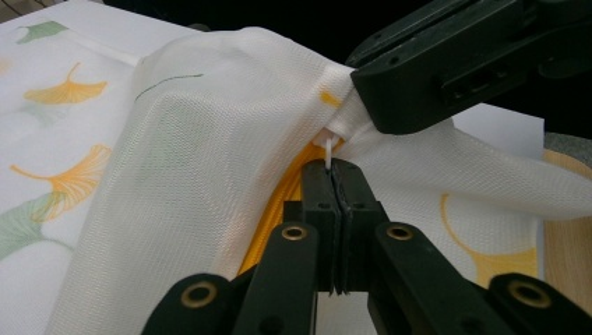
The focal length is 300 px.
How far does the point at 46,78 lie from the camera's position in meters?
0.225

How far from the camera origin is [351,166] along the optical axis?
99 millimetres

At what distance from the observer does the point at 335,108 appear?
99 millimetres

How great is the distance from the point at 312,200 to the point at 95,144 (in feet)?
0.580

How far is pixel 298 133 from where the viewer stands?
0.320ft

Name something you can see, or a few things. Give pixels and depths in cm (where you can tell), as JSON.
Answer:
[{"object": "orange zipper", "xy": [279, 203]}, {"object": "fabric", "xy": [210, 140], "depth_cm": 9.6}]

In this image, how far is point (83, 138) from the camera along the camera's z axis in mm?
195

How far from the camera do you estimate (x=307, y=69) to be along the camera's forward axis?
9.9 centimetres

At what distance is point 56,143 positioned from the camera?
19.3 centimetres

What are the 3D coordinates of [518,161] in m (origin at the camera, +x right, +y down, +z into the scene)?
(0.098, -0.002, 0.131)

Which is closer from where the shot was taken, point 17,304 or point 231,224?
point 231,224

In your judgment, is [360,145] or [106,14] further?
[106,14]

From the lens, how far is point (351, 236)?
0.073 m

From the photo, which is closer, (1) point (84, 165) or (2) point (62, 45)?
(1) point (84, 165)

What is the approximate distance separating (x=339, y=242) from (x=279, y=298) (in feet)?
0.096

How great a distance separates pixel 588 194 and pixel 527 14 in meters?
0.083

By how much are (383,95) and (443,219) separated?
83 mm

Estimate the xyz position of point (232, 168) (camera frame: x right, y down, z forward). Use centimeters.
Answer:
(-1.9, 0.0, 9.4)
